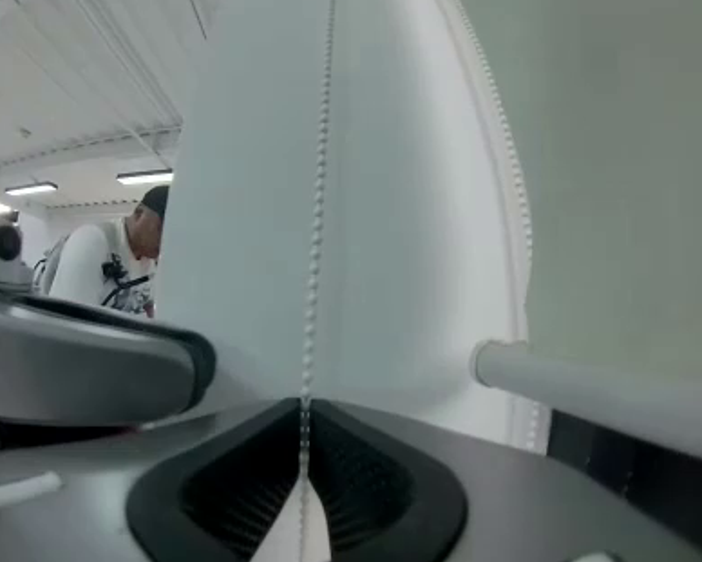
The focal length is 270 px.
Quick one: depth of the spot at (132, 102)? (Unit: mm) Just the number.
1646

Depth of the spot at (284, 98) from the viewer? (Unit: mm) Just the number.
139

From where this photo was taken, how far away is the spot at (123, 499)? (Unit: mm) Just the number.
33

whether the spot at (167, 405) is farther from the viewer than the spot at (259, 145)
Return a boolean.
False

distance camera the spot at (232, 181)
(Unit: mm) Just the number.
129

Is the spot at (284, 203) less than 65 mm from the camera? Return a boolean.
False

